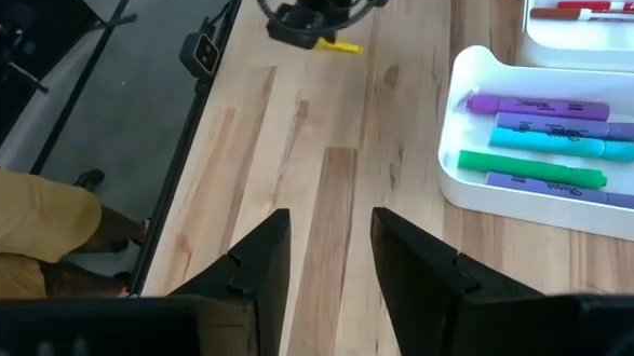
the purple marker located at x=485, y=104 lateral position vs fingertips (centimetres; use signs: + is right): 18
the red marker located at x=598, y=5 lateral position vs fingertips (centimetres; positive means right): 31
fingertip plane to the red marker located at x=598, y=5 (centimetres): 31
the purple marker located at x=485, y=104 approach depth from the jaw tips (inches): 10
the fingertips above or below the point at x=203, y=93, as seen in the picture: below
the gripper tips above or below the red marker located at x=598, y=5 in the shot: below
